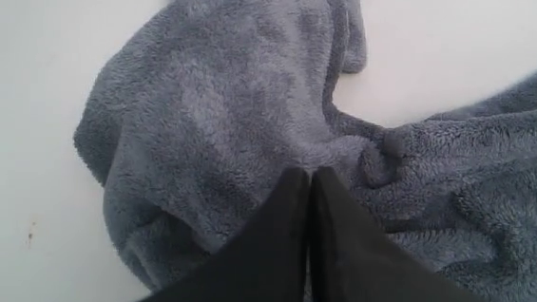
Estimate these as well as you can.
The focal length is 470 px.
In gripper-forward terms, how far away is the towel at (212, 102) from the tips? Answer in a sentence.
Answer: To be level with the towel at (212, 102), the gripper must still advance 11.7cm.
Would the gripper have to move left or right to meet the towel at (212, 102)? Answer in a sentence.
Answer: For alignment with the towel at (212, 102), the direction of travel is left.
